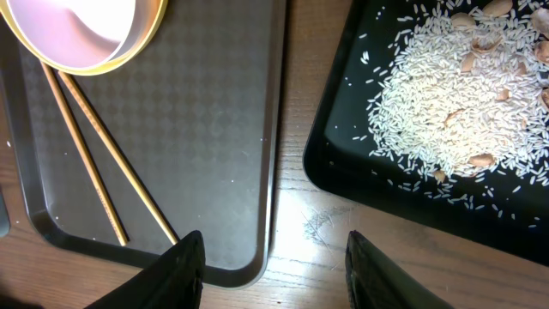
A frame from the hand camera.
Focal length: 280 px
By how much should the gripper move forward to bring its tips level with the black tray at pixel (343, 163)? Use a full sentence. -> The forward offset of the black tray at pixel (343, 163) from the gripper's fingertips along the gripper's pointing direction is 0.151 metres.
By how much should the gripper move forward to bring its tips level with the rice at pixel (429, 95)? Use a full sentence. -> The forward offset of the rice at pixel (429, 95) from the gripper's fingertips along the gripper's pointing direction is 0.144 metres.
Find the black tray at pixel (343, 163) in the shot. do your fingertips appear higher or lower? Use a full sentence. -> The fingertips are lower in the shot.
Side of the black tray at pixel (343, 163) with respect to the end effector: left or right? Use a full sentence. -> Measured against the claw, the black tray at pixel (343, 163) lies right.
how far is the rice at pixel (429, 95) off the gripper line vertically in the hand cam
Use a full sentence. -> Looking through the wrist camera, the vertical separation between the gripper's forward line and the rice at pixel (429, 95) is 0.022 metres up.
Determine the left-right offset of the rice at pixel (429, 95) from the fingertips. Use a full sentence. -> The arm's lateral step to align the jaws with the rice at pixel (429, 95) is 0.122 metres right.
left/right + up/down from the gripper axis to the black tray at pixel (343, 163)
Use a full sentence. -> In the gripper's frame, pointing the fingers straight at the black tray at pixel (343, 163) calls for a shift of 0.063 metres right and 0.040 metres down.
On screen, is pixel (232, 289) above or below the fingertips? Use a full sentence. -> In the image, pixel (232, 289) is below the fingertips.
